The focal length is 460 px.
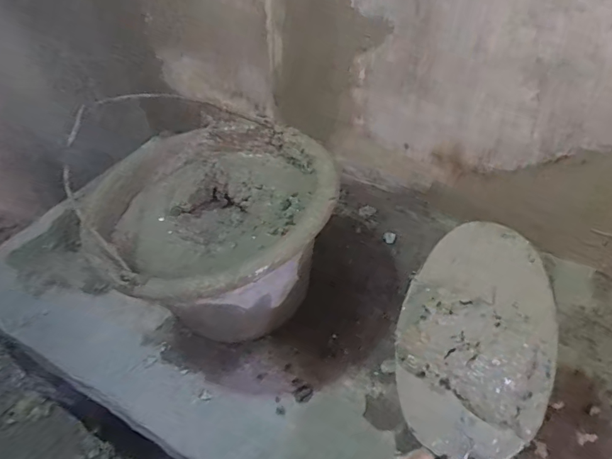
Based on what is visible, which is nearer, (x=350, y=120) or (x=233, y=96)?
(x=350, y=120)

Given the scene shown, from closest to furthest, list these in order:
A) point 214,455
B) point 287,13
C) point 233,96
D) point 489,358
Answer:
point 489,358, point 214,455, point 287,13, point 233,96

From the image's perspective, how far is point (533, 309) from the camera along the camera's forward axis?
318 millimetres

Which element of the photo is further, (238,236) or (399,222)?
(399,222)

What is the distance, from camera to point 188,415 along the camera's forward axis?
0.477 m

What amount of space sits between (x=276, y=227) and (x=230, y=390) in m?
0.181

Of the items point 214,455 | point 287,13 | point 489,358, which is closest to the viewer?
point 489,358

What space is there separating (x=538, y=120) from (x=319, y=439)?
15.59 inches

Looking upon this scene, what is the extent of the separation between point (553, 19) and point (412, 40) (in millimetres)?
147

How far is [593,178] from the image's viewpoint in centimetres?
47.2

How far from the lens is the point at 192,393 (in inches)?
19.32

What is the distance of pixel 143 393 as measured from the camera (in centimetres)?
50.8

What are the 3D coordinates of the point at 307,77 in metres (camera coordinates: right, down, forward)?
(0.003, -0.213, 0.642)

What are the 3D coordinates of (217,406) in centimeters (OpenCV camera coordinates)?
(-9.0, 18.3, 48.2)

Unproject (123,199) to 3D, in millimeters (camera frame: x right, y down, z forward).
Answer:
(-198, -33, 515)

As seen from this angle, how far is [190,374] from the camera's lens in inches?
20.09

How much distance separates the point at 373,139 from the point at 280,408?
0.361 meters

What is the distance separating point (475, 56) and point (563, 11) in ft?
0.301

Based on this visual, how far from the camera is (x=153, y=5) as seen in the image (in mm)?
703

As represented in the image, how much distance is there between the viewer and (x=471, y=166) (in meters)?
0.554

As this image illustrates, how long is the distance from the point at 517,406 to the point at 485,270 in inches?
3.73

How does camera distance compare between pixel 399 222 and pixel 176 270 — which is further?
pixel 399 222

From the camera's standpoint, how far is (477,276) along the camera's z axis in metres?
0.329
